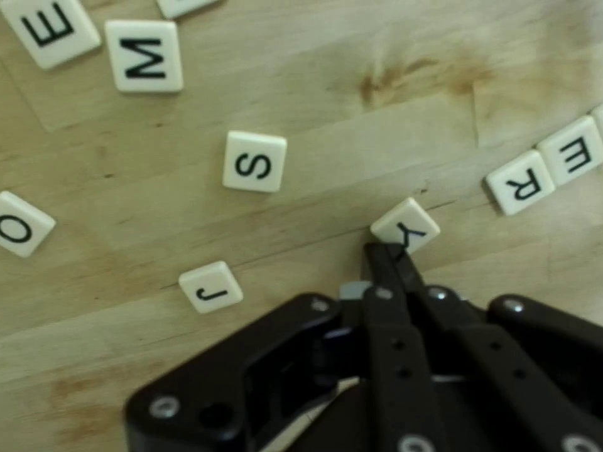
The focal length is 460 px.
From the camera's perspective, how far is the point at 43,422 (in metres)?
0.21

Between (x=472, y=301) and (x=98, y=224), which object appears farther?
(x=472, y=301)

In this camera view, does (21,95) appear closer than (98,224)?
Yes

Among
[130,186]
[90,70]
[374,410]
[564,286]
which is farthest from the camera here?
[564,286]

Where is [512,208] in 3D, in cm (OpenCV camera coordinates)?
(7.5, -0.6, 16.5)

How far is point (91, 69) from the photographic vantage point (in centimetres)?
13.3

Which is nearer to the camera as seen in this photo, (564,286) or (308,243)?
(308,243)

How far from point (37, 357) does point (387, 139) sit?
167 mm

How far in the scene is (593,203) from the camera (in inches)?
6.76

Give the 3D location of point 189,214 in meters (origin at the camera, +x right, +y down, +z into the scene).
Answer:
(-0.039, -0.004, 0.161)

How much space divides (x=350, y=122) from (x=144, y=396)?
0.10 metres

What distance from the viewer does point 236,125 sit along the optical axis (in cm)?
14.5

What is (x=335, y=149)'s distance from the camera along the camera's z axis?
152 millimetres

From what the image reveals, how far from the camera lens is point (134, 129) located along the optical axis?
5.64 inches

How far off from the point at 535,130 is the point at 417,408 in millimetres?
116

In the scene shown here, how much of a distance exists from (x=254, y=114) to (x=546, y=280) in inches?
5.42

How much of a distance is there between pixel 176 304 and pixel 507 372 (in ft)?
0.42

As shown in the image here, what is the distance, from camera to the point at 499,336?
0.10 metres

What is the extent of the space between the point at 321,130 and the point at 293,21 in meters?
0.03

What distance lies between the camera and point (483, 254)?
18.1 cm

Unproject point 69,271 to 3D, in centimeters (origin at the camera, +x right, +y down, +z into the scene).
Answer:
(-8.6, 1.7, 17.0)

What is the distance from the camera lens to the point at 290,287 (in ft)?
0.60

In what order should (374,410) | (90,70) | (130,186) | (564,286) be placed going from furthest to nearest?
(564,286) > (130,186) > (90,70) > (374,410)
